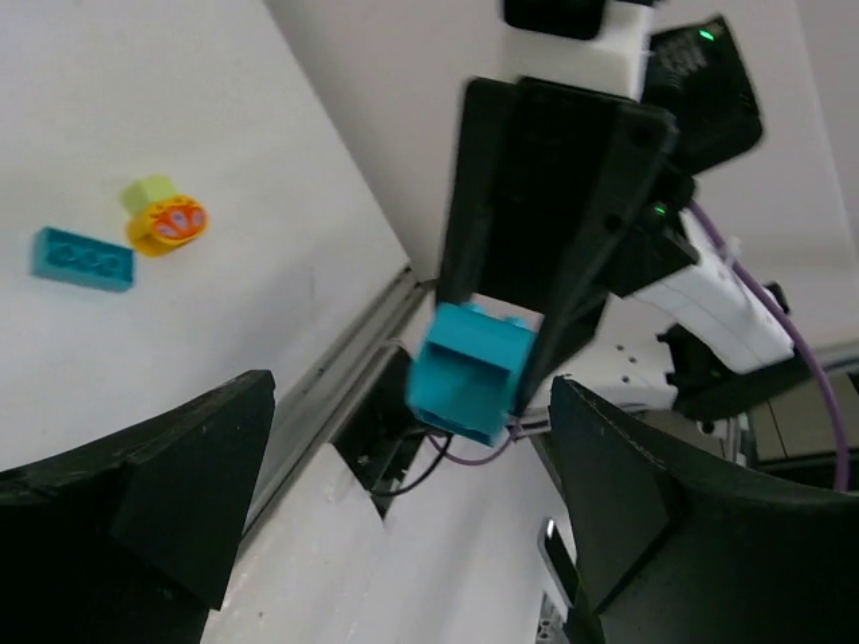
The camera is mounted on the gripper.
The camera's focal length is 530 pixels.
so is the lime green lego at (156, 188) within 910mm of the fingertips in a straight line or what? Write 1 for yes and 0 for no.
1
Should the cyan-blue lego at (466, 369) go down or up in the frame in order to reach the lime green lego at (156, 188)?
up
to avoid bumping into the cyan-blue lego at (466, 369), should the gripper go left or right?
left
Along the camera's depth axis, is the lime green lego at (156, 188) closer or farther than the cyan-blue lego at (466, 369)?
farther
